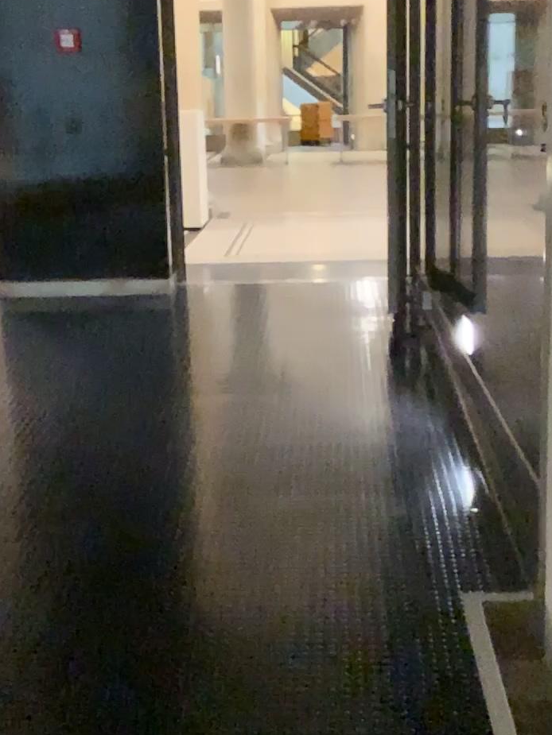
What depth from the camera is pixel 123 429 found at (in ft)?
16.2

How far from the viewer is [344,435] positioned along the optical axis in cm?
477

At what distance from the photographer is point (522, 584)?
3.57 metres

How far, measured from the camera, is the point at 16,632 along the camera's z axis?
11.1ft

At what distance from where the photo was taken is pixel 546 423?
3.33 metres

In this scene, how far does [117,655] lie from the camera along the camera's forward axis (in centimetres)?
324

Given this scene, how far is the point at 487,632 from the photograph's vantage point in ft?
11.0

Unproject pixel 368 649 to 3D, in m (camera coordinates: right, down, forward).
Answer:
(0.23, 0.72, 3.24)

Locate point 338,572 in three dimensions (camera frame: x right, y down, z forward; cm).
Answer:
(18, 59, 368)

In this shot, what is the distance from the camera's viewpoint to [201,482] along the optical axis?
14.3 feet

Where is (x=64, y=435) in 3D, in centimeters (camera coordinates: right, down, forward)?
(-81, 26, 488)

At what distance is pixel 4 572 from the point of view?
12.2 feet
